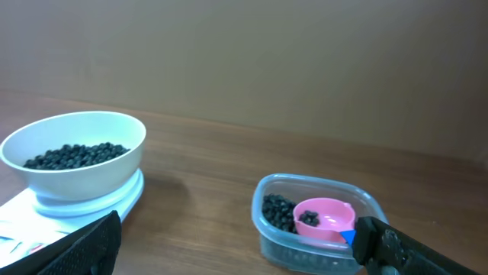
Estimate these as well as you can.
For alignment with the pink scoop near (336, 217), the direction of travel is right.
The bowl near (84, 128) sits sixteen inches from the gripper's fingertips.
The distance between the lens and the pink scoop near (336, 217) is thirteen inches.
